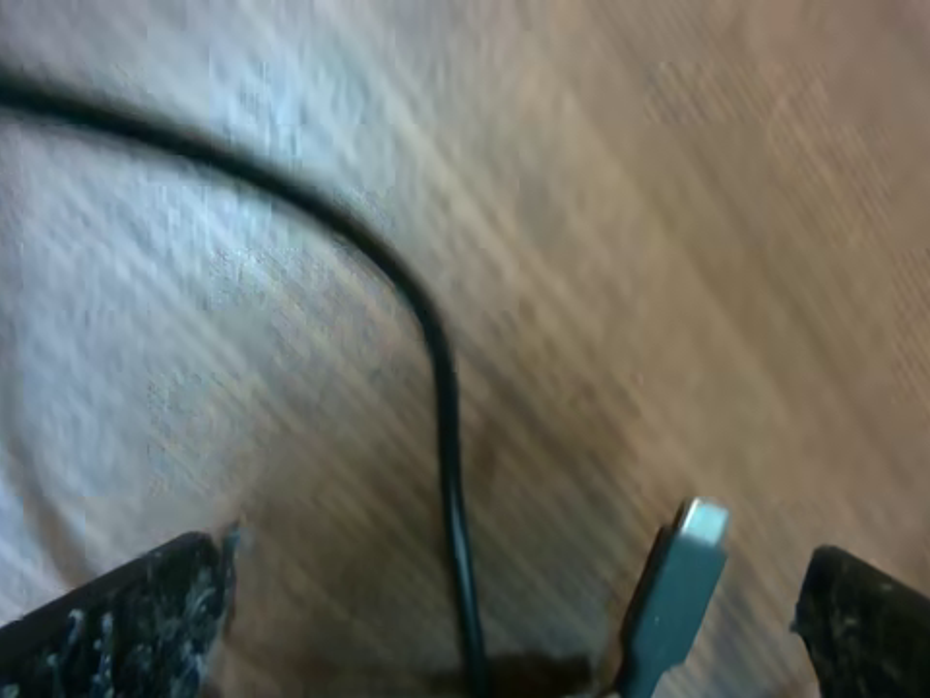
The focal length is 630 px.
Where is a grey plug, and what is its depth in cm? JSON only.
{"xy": [686, 563], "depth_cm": 12.1}
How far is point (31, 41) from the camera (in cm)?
9.6
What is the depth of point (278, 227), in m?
0.11
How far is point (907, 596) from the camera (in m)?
0.07
